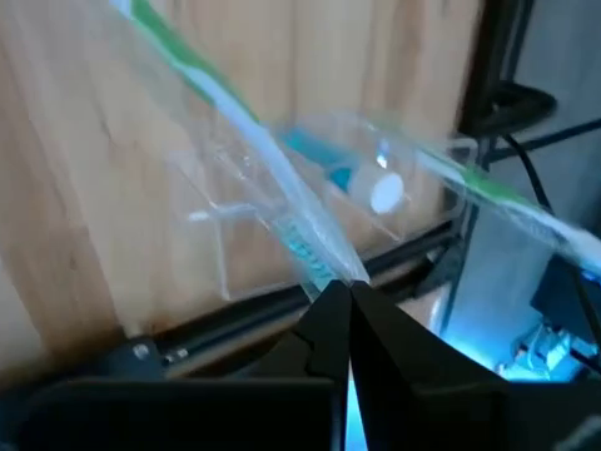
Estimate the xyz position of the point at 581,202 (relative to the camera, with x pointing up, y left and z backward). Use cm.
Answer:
(16.1, -196.1, -277.3)

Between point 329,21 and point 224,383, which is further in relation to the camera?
point 329,21

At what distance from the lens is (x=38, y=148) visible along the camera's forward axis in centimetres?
20.4

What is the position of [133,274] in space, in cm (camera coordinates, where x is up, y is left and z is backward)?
(-3.2, 10.8, -26.4)

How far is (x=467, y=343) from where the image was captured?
284.2 centimetres

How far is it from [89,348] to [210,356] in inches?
3.56

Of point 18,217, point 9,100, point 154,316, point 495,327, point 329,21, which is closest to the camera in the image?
point 9,100

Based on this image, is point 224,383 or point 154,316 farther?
point 154,316

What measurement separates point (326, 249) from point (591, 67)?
2590 millimetres

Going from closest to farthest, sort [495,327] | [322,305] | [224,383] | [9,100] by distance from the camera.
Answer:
[224,383] < [322,305] < [9,100] < [495,327]

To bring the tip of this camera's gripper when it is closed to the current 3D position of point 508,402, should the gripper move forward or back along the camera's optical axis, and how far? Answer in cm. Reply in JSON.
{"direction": "back", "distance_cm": 7.3}

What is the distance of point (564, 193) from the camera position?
256.6cm

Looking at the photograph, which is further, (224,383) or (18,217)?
(18,217)

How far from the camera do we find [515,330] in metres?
3.245

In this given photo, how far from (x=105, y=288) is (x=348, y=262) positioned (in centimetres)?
20.0

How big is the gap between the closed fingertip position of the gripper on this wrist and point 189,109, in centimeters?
17.1

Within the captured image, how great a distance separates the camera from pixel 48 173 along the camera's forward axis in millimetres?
211

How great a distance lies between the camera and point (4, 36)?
0.178 m

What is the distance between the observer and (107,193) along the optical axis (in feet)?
0.760

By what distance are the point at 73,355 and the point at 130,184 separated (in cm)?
12.3

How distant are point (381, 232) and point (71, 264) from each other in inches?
10.04

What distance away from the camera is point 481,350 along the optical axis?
119.71 inches

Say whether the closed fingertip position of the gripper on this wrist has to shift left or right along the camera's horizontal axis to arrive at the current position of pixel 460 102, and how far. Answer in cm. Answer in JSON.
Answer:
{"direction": "right", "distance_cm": 12.9}

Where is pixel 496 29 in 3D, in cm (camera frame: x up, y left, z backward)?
(15.8, -15.8, -32.3)

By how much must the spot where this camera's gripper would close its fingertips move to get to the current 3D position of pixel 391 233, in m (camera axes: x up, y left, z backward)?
(0.011, -0.075, -0.283)

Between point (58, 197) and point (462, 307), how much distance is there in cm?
264.6

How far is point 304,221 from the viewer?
11.8 cm
